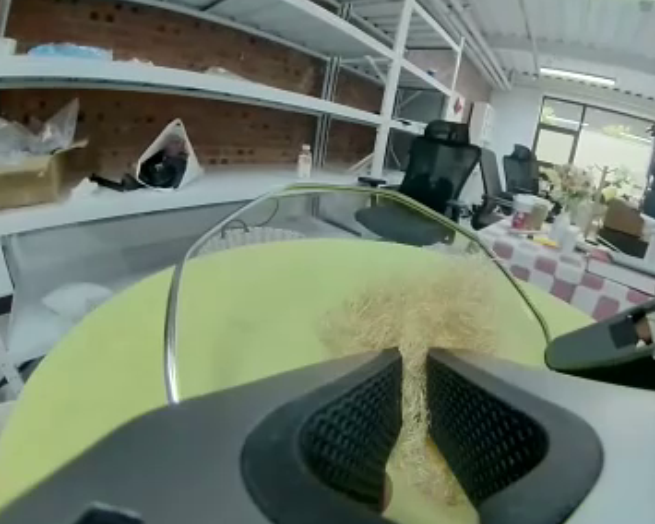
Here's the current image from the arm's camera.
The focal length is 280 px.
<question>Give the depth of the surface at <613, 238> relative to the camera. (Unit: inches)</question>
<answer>Approximately 26.7 in</answer>
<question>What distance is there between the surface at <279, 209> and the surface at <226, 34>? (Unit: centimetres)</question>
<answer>Approximately 121.2 cm</answer>
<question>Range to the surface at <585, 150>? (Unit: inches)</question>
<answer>Approximately 142.3 in</answer>
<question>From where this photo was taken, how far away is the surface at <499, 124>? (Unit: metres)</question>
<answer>Approximately 4.557 m</answer>
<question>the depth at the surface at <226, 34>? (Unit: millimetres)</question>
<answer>Approximately 1317 mm</answer>
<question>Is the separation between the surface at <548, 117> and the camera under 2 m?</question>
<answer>No</answer>
